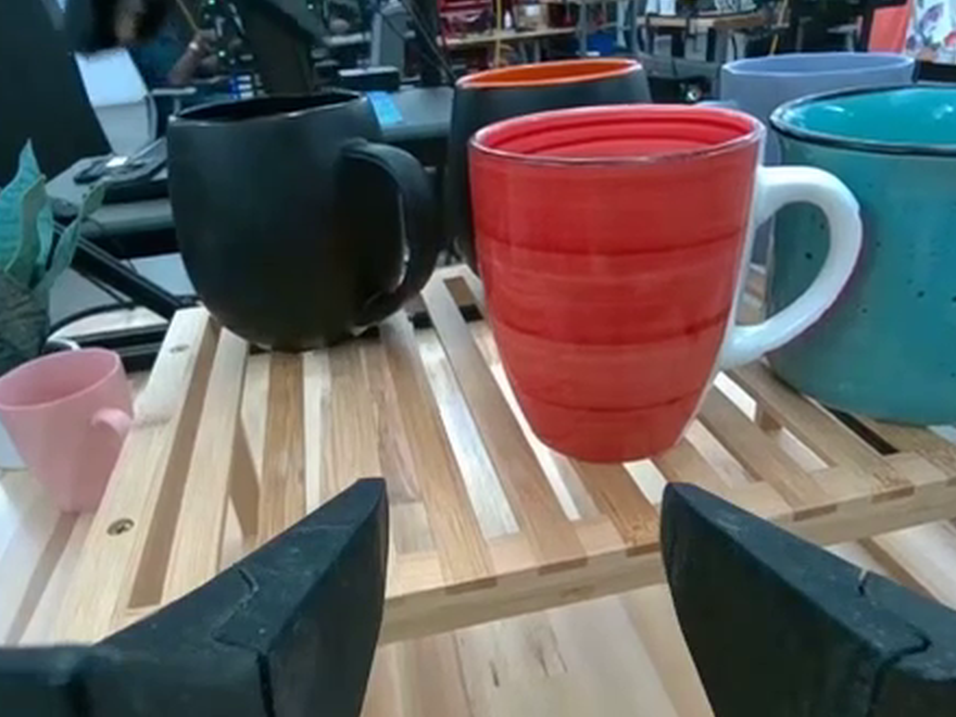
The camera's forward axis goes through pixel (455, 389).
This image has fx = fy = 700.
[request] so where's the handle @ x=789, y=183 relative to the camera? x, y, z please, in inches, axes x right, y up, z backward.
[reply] (3.9, 2.6, -8.5)
